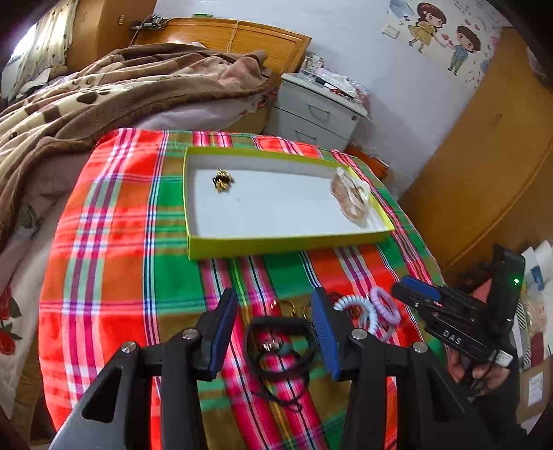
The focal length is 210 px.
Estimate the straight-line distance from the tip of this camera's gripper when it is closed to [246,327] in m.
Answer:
0.058

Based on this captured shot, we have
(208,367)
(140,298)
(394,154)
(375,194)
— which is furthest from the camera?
(394,154)

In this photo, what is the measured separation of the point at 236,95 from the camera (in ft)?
1.803

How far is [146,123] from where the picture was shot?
1.191 feet

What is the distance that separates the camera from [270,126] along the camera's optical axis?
0.897 metres

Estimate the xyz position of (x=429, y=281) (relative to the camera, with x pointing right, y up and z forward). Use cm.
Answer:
(27.4, -7.5, 29.4)

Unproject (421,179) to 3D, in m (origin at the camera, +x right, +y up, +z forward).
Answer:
(0.998, 0.397, 1.142)

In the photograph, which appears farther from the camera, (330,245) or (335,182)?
(335,182)

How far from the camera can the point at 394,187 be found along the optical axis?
1330mm

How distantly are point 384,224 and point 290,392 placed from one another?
26.4 cm

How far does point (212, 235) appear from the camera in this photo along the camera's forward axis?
0.685 feet

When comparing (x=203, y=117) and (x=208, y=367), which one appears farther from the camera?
(x=203, y=117)

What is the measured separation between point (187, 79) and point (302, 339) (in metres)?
0.681

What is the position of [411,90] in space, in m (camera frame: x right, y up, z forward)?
(0.856, 0.916, 0.867)

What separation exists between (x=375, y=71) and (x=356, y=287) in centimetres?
135.9

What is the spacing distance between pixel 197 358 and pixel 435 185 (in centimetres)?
139.3

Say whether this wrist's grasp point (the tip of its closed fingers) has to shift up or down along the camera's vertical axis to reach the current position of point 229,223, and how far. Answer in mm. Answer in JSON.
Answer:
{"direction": "up", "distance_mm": 51}

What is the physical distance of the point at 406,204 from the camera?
4.108ft

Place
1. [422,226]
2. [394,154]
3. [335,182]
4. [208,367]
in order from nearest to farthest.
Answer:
[208,367], [335,182], [422,226], [394,154]

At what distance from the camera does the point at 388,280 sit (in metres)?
0.257

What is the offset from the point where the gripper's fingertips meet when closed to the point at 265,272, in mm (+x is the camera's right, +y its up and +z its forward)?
(-7, 1, 76)

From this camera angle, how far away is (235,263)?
7.93 inches

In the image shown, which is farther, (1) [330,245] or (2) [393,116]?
(2) [393,116]

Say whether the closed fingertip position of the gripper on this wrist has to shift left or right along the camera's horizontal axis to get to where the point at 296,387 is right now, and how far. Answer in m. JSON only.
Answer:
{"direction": "right", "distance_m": 0.020}

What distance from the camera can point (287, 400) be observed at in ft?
0.445

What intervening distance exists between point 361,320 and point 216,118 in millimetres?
614

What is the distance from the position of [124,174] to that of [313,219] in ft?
0.833
